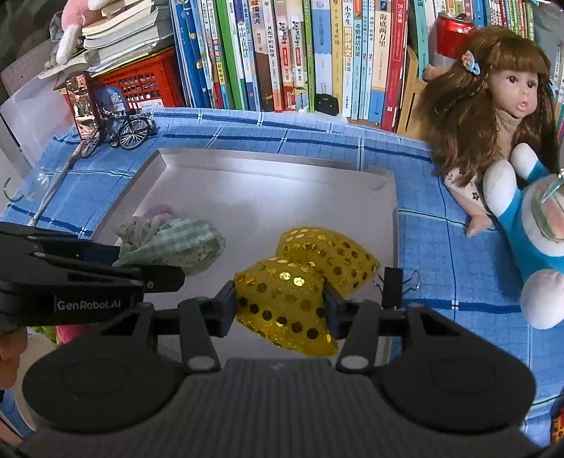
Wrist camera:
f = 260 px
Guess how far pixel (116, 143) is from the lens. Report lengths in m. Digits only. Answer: 0.40
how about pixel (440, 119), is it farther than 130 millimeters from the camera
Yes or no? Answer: Yes.
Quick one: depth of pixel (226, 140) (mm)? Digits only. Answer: 375
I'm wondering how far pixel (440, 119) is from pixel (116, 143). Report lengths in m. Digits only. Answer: 0.52
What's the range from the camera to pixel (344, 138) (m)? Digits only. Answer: 0.35
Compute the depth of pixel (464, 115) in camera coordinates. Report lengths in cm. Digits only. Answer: 23
